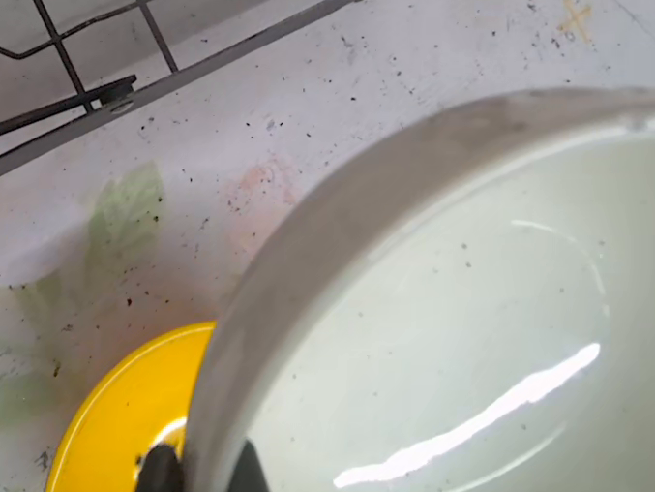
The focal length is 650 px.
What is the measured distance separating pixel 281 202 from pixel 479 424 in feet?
0.523

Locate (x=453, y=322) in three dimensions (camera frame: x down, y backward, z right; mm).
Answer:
(13, -139, 23)

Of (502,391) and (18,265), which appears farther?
(18,265)

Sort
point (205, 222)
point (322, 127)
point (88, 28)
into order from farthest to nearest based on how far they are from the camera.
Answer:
1. point (322, 127)
2. point (205, 222)
3. point (88, 28)

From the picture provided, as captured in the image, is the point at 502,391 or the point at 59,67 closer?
the point at 502,391

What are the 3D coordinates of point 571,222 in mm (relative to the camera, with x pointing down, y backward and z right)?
(-5, -129, 42)

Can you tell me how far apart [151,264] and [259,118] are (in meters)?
0.076

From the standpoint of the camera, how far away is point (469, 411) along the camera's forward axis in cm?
14.8

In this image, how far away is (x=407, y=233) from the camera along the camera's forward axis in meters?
0.077

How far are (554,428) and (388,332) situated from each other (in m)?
0.040

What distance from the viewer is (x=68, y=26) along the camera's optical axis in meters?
0.245

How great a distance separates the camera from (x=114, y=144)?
25.8 cm

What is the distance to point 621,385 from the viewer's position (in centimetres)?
14.6

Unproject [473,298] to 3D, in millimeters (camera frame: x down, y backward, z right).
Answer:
(8, -137, 27)

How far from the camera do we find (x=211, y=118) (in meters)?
0.276

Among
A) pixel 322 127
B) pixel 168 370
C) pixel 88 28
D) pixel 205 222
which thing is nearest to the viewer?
pixel 168 370

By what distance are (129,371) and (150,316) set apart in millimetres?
59

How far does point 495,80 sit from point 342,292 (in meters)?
0.287

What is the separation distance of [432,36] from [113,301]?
0.192 m

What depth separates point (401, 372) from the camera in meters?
0.141

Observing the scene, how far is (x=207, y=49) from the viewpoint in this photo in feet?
0.896

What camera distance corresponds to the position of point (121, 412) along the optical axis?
8.83 inches

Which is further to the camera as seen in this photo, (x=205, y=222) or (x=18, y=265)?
(x=205, y=222)
